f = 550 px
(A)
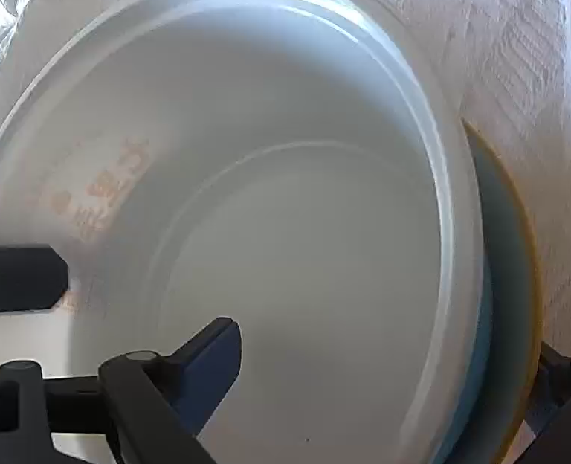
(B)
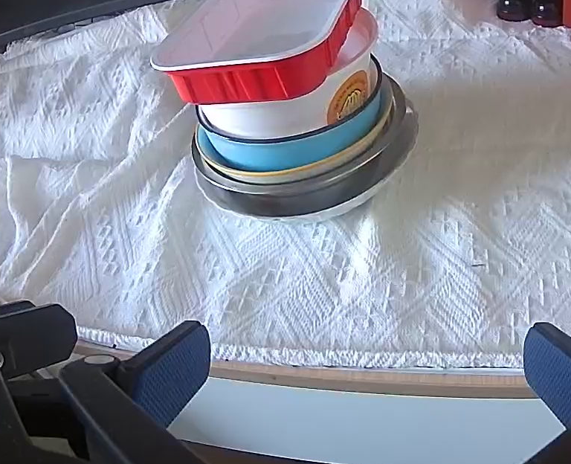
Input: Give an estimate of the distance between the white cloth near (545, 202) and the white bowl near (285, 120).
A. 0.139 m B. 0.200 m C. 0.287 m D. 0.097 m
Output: B
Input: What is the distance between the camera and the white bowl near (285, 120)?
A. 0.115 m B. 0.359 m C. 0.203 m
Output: B
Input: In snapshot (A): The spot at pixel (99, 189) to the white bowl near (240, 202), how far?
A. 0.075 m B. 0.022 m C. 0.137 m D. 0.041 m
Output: D
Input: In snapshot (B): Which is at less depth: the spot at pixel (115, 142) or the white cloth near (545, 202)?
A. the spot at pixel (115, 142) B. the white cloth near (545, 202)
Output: B
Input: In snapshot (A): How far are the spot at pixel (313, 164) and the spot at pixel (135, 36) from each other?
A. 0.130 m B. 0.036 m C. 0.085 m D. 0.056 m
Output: D
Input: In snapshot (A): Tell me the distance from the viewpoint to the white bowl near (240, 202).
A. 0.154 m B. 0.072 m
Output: A
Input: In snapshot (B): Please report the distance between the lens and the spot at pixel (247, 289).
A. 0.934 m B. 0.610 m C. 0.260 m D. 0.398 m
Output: D
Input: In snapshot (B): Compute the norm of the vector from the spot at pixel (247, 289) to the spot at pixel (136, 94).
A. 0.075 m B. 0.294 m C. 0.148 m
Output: B
